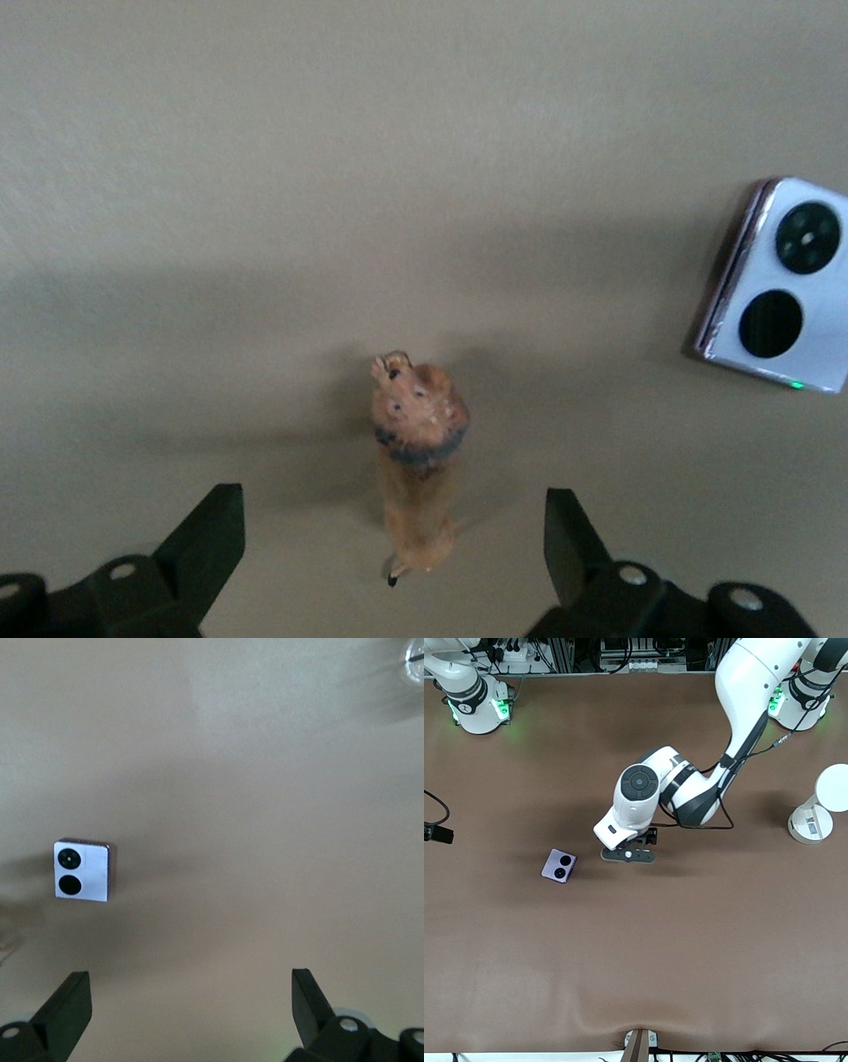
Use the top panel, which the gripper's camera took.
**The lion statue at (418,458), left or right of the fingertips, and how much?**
It's 7 millimeters to the right.

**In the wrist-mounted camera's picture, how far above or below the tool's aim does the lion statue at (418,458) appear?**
About 19 millimeters up.

